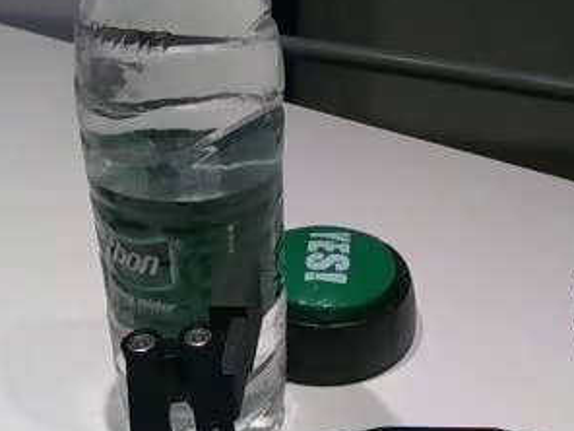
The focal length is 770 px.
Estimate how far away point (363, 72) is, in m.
1.015
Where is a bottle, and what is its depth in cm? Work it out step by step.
Location: (179, 76)
Endpoints: (80, 117), (282, 115)
Size in the image = √((282 − 80)² + (117 − 115)²) = 202 px
True size ≈ 5.4 cm
Depth = focal length × true size ÷ size in the image = 770 × 5.4 ÷ 202 = 20.6 cm
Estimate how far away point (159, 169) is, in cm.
20.0
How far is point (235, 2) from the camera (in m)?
0.193
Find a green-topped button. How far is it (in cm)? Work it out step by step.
Location: (348, 280)
Endpoints: (350, 230), (350, 381)
Size in the image = 381 − 230 = 151 px
True size ≈ 6.4 cm
Depth = focal length × true size ÷ size in the image = 770 × 6.4 ÷ 151 = 32.6 cm
